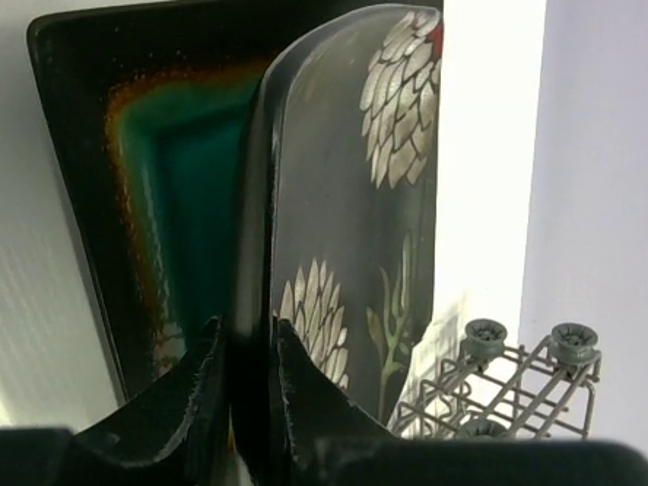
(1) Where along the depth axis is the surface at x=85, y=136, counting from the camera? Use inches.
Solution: Depth: 6.3 in.
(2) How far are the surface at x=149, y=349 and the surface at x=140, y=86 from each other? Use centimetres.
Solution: 8.9 cm
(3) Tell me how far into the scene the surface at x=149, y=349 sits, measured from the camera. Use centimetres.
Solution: It's about 19.7 cm away.
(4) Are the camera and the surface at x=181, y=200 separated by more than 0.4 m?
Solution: no
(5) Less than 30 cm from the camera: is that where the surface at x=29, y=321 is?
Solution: yes
